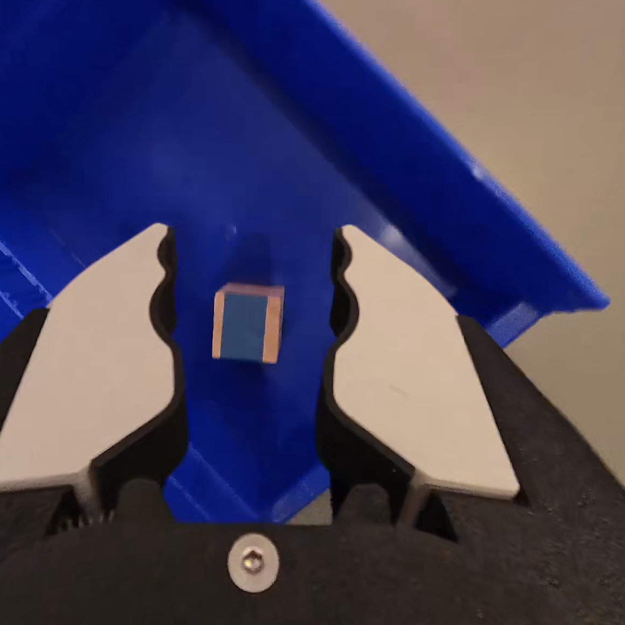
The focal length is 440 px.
**Question:** Straight-line distance, the small cube at 247,322 to the blue bin at 87,52?
A. 30.9 centimeters
B. 18.6 centimeters
**Answer:** B.

**Question:** I want to know how far the small cube at 247,322 is from the camera.
A. 25.1 centimeters
B. 40.4 centimeters
**Answer:** A.

**Question:** Say how far the surface at 149,609 is from the surface at 429,342.
A. 3.1 centimeters
B. 6.4 centimeters
C. 0.7 centimeters
D. 1.5 centimeters
**Answer:** B.

**Question:** Tell me the distance from the camera to the blue bin at 87,52.
A. 35.1 centimeters
B. 14.3 centimeters
C. 55.0 centimeters
D. 22.4 centimeters
**Answer:** D.

**Question:** Along the viewing direction, how far away is the surface at 65,218?
A. 27.4 centimeters
B. 42.5 centimeters
**Answer:** A.

**Question:** How far is the surface at 559,366 from me, looking through this camera?
A. 29.8 centimeters
B. 15.2 centimeters
**Answer:** A.

